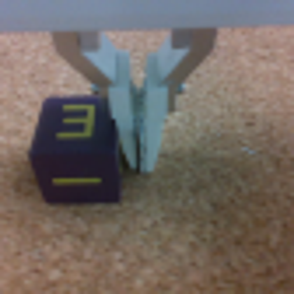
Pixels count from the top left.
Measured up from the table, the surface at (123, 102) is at 42 mm.
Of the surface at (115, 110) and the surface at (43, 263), the surface at (115, 110) is higher.
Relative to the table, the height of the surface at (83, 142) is 29 mm.
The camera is 143 mm above the table.
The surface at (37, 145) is 28 mm above the table.
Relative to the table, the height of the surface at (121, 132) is 25 mm.
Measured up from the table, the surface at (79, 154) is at 27 mm.
